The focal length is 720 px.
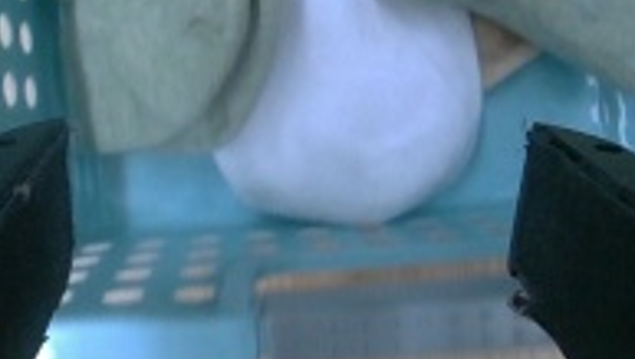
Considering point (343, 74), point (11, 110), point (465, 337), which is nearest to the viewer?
point (465, 337)

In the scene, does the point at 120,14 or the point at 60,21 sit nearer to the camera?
the point at 120,14

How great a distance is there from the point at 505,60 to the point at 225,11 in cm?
8.9

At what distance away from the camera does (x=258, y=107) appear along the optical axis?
0.629ft

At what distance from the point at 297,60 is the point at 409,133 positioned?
37mm

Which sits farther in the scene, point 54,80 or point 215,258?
point 54,80

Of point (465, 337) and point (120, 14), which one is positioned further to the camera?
point (120, 14)

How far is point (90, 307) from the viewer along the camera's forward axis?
0.141 m

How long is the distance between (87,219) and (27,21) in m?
0.061

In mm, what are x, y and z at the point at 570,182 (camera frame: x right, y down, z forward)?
(31, 0, 93)

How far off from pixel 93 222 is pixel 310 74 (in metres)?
0.079

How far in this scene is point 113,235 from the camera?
20.6cm

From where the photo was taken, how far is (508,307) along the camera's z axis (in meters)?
0.142

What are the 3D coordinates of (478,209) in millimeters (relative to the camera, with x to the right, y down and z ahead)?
(46, 8, 218)

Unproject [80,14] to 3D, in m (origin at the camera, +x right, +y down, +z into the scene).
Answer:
(-0.062, -0.043, 0.180)

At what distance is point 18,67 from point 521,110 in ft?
0.477

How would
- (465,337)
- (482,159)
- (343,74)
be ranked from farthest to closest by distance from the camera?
(482,159) > (343,74) > (465,337)

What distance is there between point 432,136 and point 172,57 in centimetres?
7.6

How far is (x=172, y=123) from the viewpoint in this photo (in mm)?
177

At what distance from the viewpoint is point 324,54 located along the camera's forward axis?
194 millimetres

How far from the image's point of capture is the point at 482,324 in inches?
5.60

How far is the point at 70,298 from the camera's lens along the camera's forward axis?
14.7 cm

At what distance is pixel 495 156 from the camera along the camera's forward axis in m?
0.222
